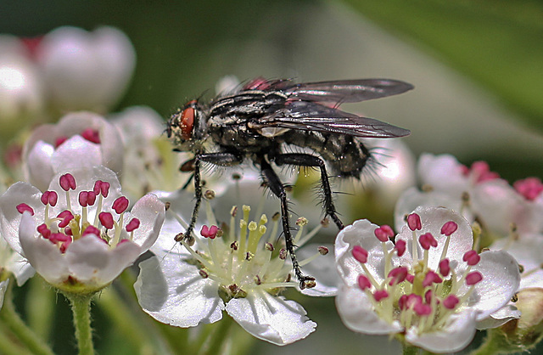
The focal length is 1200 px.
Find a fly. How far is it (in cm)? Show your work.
Location: (278, 127)
Opposite edges: (176, 148), (405, 129)
Span in the image = √((405 - 176)² + (148 - 129)²) = 230 px
True span ≈ 1.3 cm
Depth = focal length × true span / span in the image = 1200 × 1.3 / 230 = 6.8 cm
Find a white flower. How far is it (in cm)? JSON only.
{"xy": [224, 275], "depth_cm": 6.3}
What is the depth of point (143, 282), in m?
0.060
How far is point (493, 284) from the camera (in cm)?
5.8
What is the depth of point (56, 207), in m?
0.061
